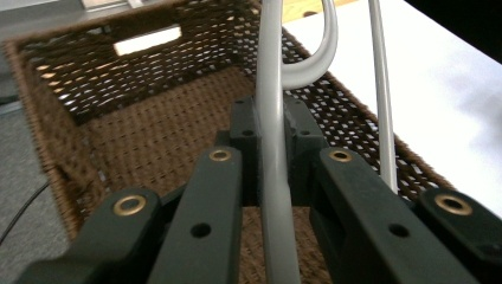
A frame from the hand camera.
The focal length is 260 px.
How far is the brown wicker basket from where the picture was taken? 32.9 centimetres
